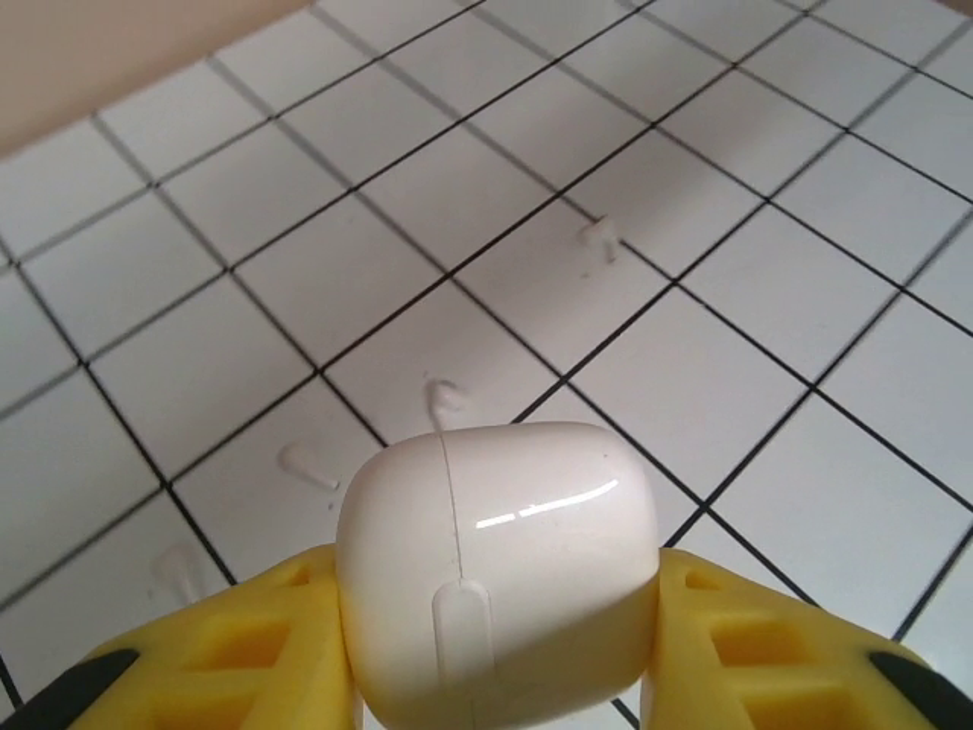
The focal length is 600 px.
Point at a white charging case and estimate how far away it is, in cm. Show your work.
Location: (497, 548)
Opposite edges: (340, 592), (657, 563)
Size in the image = sqrt((657 - 340)^2 + (592 - 563)^2) = 318 px
True size: about 4.1 cm
Depth = focal length * true size / size in the image = 600 * 4.1 / 318 = 7.7 cm
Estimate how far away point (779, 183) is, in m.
0.412
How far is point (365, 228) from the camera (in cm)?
39.7
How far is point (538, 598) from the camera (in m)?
0.075
